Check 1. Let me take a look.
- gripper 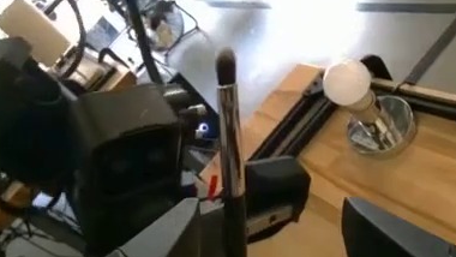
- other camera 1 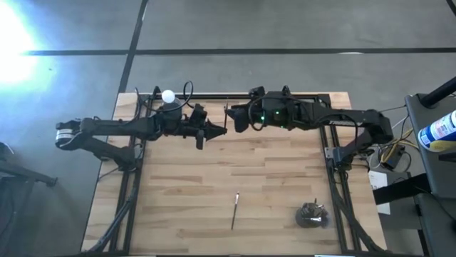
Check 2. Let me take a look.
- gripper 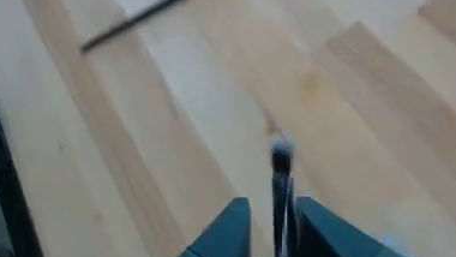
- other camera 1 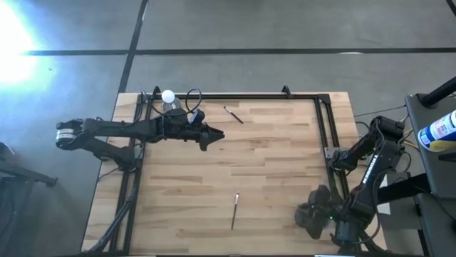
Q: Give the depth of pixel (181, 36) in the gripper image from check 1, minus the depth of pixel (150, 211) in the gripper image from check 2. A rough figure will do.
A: 3.6m
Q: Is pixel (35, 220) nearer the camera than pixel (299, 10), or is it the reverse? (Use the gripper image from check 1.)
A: pixel (35, 220)
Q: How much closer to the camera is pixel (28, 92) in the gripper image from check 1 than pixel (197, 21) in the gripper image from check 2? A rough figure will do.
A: 0.1m
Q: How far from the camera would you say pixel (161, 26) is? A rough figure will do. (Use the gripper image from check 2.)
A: 0.3m
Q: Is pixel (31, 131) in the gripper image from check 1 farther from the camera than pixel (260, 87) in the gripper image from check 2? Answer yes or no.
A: no
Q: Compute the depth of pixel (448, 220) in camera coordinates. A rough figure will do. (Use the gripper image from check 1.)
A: 0.4m
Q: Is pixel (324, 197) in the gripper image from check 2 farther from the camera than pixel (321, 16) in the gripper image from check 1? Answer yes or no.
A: no
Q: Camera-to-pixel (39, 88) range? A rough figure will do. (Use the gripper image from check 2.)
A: 0.3m
